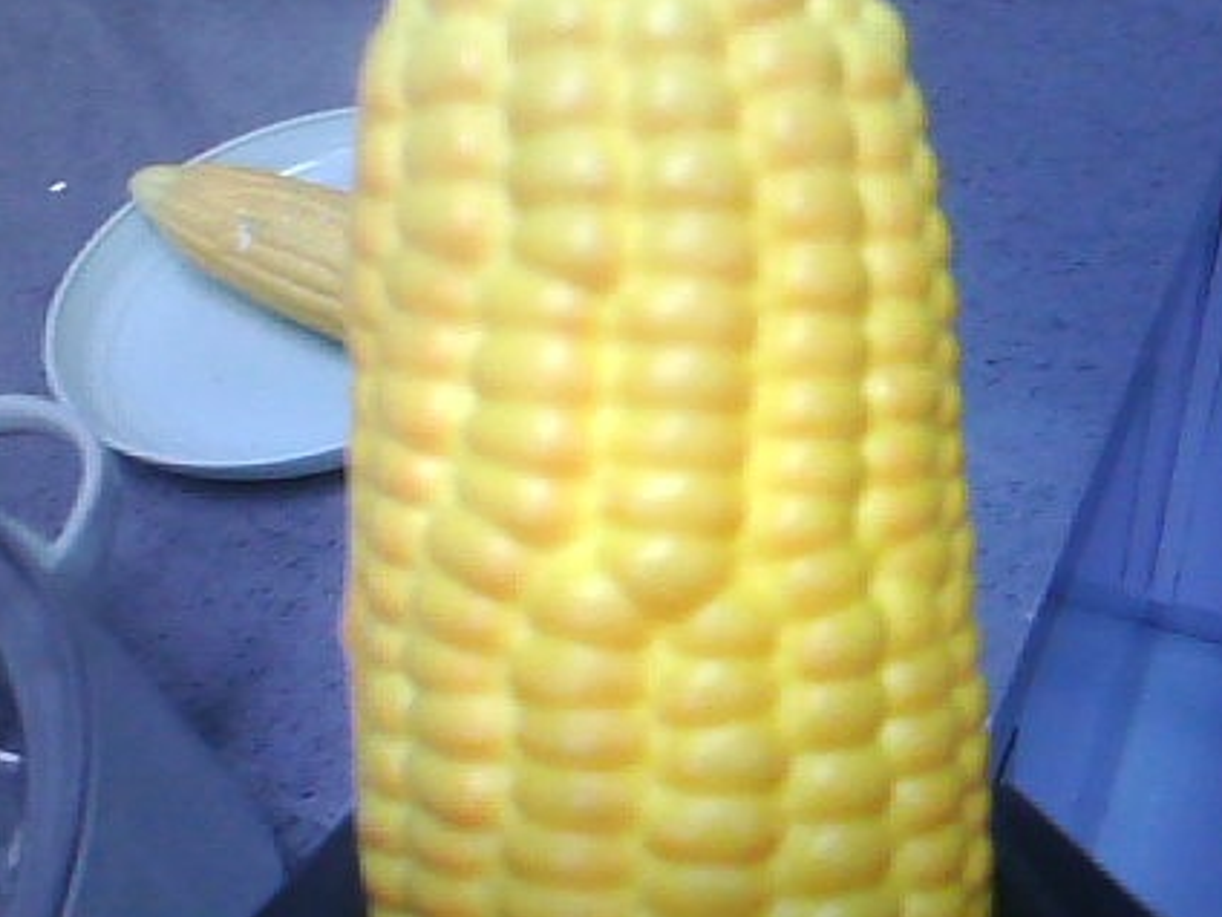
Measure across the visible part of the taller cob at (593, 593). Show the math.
Real size: about 4.2 cm
Endpoints: (349, 598), (968, 587)
Size in pixels = sqrt((968 - 349)^2 + (598 - 587)^2) = 619 px
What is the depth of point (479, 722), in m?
0.090
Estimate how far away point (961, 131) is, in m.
0.579
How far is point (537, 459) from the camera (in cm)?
8.6
